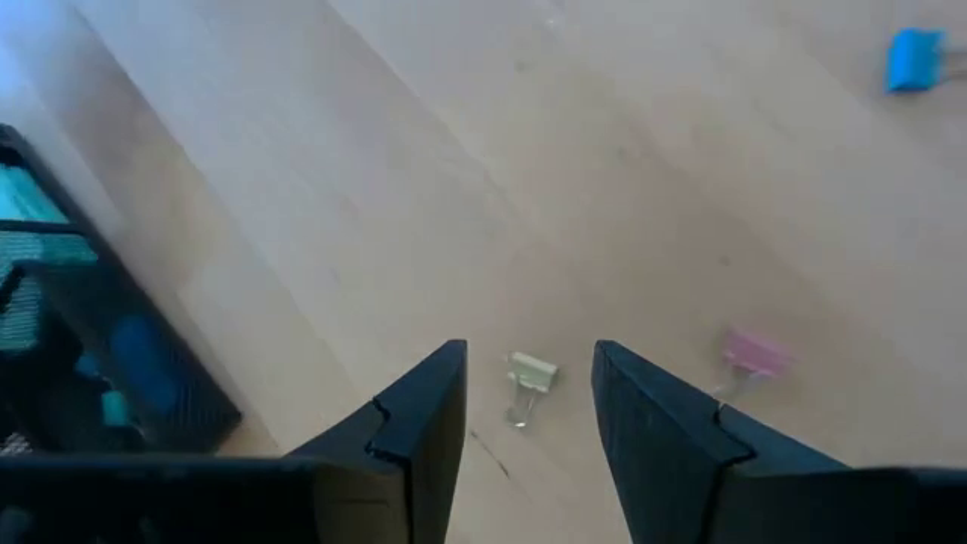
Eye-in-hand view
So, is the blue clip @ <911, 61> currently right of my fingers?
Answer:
Yes
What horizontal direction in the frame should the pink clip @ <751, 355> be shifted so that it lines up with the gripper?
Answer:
left
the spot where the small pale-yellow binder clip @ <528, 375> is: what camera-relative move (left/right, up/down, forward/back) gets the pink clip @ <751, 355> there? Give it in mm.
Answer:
left: 66, then down: 10, then forward: 22
